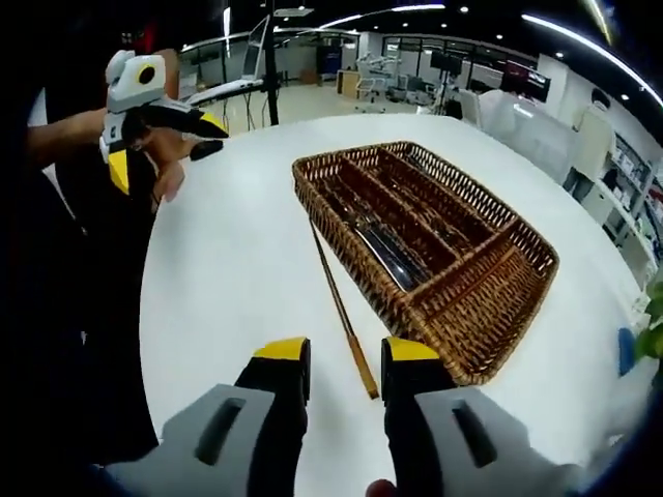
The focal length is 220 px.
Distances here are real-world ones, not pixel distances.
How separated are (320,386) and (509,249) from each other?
1.036 feet

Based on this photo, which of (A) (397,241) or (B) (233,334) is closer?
(B) (233,334)

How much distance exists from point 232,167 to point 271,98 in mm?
511

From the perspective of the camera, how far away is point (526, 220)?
13.10 inches

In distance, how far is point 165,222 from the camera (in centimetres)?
28.8

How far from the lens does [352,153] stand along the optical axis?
353 mm

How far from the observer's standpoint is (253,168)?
398 millimetres

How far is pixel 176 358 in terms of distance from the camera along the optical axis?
0.15 m

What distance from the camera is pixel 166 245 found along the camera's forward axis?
253mm

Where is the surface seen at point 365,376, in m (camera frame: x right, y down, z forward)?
(0.019, 0.115, 0.163)

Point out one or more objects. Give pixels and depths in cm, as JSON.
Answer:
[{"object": "utensils", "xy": [388, 254], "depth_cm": 25.3}, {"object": "stick", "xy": [343, 311], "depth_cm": 20.8}, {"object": "tray", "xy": [471, 343], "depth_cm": 17.7}]

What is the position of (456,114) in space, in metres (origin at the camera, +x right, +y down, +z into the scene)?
(1.863, -2.108, 2.780)

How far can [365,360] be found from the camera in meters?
0.17

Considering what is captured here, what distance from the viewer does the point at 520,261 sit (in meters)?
0.25

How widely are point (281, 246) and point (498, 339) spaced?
10.92 inches

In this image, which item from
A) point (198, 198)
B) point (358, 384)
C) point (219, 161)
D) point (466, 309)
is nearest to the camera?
point (358, 384)

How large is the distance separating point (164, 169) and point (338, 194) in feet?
1.25

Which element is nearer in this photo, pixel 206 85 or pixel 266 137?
pixel 266 137
